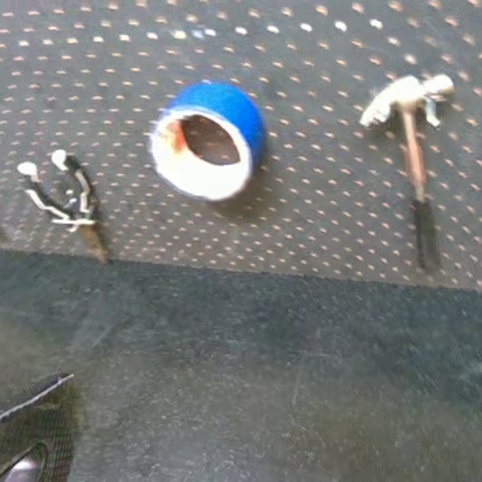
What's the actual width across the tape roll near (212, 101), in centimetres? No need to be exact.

8 centimetres

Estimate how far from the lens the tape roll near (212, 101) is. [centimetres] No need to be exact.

35 centimetres

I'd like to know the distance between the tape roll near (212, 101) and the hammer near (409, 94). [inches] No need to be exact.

6 inches

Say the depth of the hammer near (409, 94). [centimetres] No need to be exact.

34 centimetres

